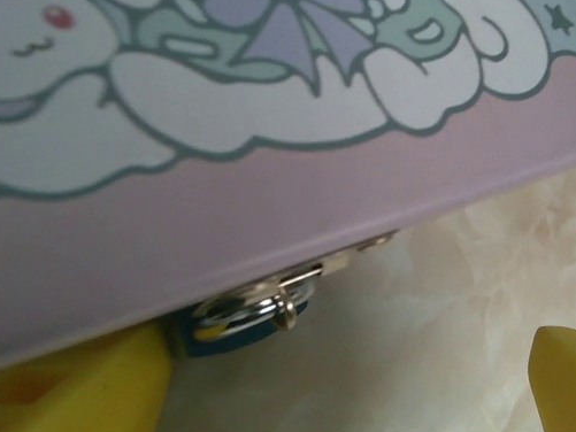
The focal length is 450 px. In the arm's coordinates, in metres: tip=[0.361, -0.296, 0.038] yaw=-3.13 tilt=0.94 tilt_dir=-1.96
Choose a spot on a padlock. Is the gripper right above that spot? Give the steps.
Padlock: pixel (231, 317)
Going straight down, the gripper lands at: (309, 349)
Gap right in the image ≈ -0.025 m
Gap up in the image ≈ 0.004 m
Image right, in the arm's axes = (cos(yaw), sin(yaw)) = (cos(-3.13), sin(-3.13)) = (-1.000, -0.012)
Image up, in the arm's axes = (-sin(yaw), cos(yaw)) = (0.012, -1.000)
Move = gap right · image right + gap up · image up = -0.025 · (-1.000, -0.012) + 0.004 · (0.012, -1.000) = (0.025, -0.004) m
Target = tip + move = (0.361, -0.296) + (0.025, -0.004) = (0.386, -0.300) m
Length of the move = √(0.025² + (-0.004)²) = 0.025 m
Lined up (within 0.02 m)? 0.025 ≥ 0.02, so no
